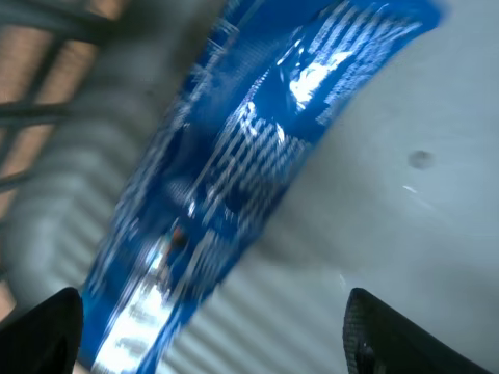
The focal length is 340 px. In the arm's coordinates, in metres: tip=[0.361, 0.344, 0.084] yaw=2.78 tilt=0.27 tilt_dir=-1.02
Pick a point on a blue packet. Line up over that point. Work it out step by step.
Blue packet: pixel (288, 58)
Spot straight below the gripper: (233, 227)
Gap right in the picture ≈ 0.018 m
Gap up in the picture ≈ 0.069 m
Picture right, in the arm's axes = (cos(yaw), sin(yaw)) = (cos(2.78), sin(2.78)) = (-0.935, 0.354)
Picture up, in the arm's axes = (-sin(yaw), cos(yaw)) = (-0.354, -0.935)
Move = gap right × picture right + gap up × picture up = 0.018 × (-0.935, 0.354) + 0.069 × (-0.354, -0.935) = (-0.041, -0.058) m
New position = tip + move = (0.361, 0.344) + (-0.041, -0.058) = (0.320, 0.286) m
Length of the move = √((-0.041)² + (-0.058)²) = 0.071 m
Lined up before moving (within 0.02 m)? 0.071 ≥ 0.02, so no
